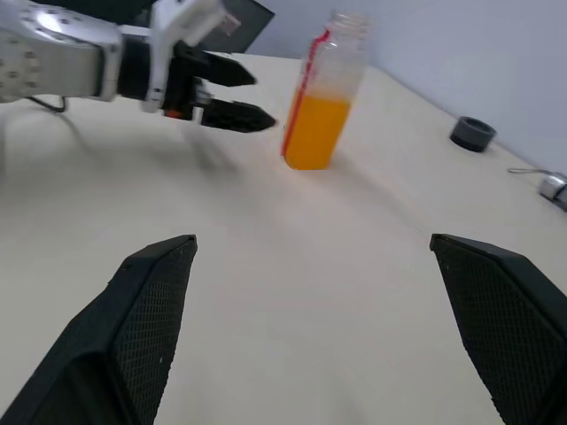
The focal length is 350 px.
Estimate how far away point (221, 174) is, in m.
0.357
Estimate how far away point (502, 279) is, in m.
0.071
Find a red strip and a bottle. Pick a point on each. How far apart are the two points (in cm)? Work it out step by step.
Red strip: at (323, 37), depth: about 35.0 cm
Bottle: at (333, 66), depth: about 35.0 cm
Offset in the image plane: about 3.1 cm
Depth offset = 35.0 - 35.0 = 0.0 cm
Distance = sqrt(offset in the image plane^2 + depth offset^2) = sqrt(3.1^2 + 0.0^2) = 3.1 cm
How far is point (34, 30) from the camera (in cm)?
24.9
